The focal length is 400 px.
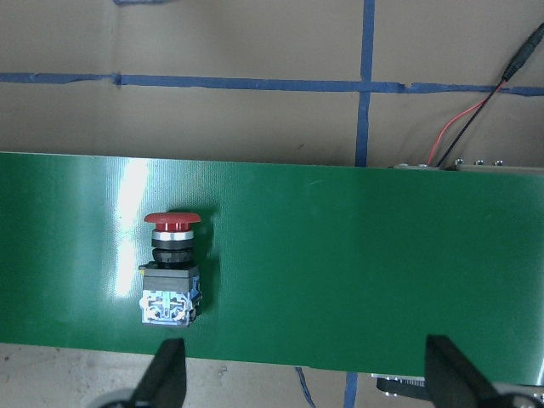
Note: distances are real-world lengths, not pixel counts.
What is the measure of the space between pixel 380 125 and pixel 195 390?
30.0 centimetres

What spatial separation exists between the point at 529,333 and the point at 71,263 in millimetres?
345

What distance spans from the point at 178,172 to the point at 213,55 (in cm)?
13.7

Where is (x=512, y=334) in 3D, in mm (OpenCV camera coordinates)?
(172, 94, 283)

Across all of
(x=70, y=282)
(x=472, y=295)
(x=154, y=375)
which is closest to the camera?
(x=154, y=375)

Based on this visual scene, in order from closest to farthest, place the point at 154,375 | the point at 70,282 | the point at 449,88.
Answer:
the point at 154,375 < the point at 70,282 < the point at 449,88

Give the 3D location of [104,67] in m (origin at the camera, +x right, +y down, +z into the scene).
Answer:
(-0.163, -0.132, 0.381)

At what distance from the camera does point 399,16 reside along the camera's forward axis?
1.189 ft

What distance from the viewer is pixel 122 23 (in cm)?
38.1

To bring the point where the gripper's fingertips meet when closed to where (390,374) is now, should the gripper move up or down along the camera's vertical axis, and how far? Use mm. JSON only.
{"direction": "down", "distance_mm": 66}

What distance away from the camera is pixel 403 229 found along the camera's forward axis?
29.0cm

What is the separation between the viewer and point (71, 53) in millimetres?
384

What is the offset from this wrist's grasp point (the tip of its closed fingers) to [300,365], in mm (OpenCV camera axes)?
(8, 62, 134)

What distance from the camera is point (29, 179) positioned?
311mm

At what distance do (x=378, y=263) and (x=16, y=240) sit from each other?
0.281 m

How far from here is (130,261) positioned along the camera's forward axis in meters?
0.306

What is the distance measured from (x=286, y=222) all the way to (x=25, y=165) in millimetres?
211

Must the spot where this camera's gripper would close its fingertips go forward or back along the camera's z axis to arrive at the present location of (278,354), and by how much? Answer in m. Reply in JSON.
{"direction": "forward", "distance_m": 0.134}

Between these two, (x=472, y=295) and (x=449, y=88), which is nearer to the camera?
(x=472, y=295)

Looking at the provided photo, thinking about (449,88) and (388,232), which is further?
(449,88)

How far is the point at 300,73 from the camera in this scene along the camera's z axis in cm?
36.8

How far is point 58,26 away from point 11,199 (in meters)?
0.185

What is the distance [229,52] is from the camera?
1.224ft

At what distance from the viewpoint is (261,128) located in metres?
0.369

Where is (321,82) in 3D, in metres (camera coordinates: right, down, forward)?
(0.044, -0.113, 0.366)

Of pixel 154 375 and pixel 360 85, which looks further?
pixel 360 85

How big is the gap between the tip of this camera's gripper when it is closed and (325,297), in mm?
136
